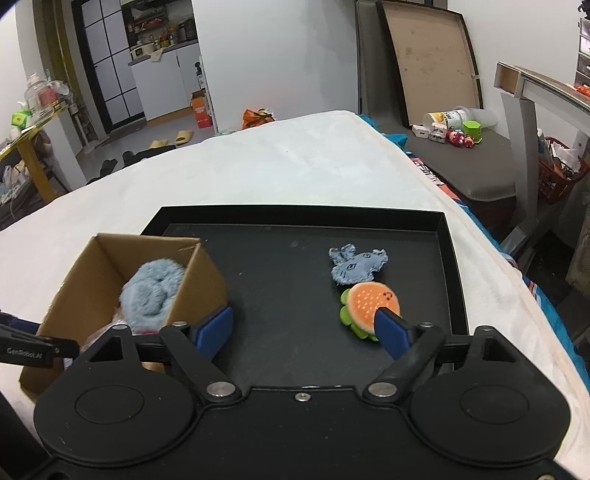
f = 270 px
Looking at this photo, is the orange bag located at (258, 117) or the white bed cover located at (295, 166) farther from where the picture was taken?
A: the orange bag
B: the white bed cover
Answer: A: the orange bag
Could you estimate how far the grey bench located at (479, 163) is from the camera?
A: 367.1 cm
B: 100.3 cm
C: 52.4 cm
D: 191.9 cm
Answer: C: 52.4 cm
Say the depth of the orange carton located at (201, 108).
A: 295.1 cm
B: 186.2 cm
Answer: B: 186.2 cm
